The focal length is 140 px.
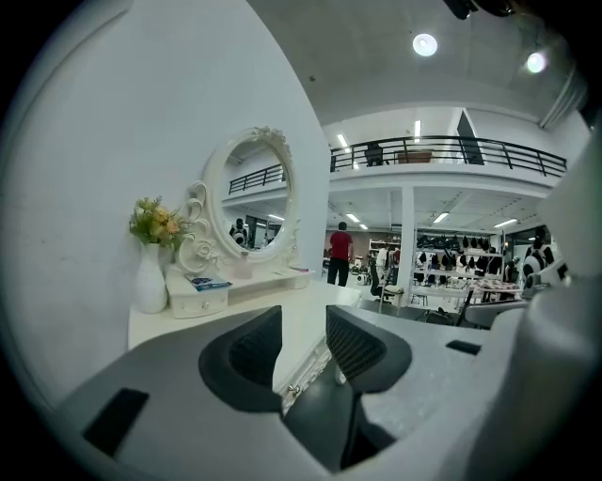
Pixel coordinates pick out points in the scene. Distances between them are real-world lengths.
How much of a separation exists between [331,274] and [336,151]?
3.148 m

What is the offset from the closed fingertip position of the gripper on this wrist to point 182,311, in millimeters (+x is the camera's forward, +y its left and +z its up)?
(179, 333, -144)

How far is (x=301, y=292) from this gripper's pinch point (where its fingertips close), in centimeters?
63.7

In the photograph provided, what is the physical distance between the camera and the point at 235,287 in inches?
16.70

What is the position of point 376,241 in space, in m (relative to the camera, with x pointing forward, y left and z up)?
(5.391, -3.008, -0.141)

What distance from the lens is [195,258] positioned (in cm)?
41.5

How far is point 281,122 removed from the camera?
0.708 meters

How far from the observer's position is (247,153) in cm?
59.3

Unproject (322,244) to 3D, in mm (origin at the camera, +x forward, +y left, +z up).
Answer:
(1289, -178, -58)

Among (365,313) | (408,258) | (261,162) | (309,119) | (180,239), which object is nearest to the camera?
(365,313)

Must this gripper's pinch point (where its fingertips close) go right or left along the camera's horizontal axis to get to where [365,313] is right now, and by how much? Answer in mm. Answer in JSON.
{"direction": "right", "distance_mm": 30}

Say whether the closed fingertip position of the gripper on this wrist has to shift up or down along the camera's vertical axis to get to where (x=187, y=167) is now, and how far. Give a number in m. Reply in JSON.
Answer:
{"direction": "up", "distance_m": 0.286}

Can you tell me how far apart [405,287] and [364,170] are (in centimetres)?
251.6

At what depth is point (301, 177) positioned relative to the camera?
92.3cm

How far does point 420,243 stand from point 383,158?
220.1 centimetres

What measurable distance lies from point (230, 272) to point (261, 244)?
9.18 inches

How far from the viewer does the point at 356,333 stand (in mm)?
61

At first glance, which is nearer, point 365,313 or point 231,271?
point 365,313

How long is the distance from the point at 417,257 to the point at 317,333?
10.350 feet

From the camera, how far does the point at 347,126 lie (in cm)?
363.2

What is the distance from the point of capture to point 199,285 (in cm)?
34.9

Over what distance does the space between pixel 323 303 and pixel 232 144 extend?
777 mm

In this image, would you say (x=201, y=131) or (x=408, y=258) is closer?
(x=201, y=131)

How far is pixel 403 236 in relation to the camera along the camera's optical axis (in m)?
2.356

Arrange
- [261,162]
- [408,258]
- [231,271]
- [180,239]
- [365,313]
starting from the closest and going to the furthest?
[365,313] < [180,239] < [231,271] < [261,162] < [408,258]

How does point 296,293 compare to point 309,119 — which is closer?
point 296,293

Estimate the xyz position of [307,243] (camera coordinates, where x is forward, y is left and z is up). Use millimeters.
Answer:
(1040, -32, -39)
